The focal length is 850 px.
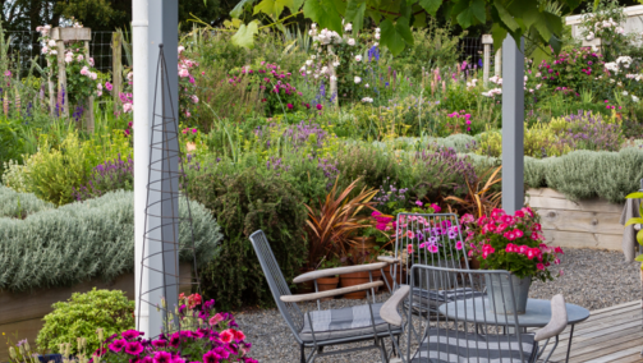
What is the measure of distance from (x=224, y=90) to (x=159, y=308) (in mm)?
5099

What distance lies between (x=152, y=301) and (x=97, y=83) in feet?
17.7

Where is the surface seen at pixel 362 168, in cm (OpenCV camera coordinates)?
(31, -10, 643)

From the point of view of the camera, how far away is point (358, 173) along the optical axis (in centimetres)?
643

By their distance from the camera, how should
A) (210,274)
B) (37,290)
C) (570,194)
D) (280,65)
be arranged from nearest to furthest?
(37,290) < (210,274) < (570,194) < (280,65)

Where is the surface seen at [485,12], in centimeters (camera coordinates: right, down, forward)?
(39, -41, 204)

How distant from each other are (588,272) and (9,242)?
14.3ft

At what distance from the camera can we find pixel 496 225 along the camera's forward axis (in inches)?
142

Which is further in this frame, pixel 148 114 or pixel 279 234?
pixel 279 234

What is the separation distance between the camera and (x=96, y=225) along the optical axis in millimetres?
4273

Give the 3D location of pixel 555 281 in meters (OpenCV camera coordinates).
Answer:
(1.67, 0.71, 6.21)

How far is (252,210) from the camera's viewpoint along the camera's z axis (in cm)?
526

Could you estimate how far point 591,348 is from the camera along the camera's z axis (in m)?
4.35

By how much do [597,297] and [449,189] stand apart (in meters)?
1.58

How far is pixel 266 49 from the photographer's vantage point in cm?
956

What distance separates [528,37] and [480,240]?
162cm

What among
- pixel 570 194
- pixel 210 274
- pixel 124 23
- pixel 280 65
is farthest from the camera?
pixel 124 23

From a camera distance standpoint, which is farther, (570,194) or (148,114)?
(570,194)

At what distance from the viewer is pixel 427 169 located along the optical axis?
6.76 meters

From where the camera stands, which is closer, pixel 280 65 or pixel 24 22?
pixel 280 65

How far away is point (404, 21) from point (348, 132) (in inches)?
244

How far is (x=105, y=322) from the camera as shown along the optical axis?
130 inches

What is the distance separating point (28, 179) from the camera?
18.4ft
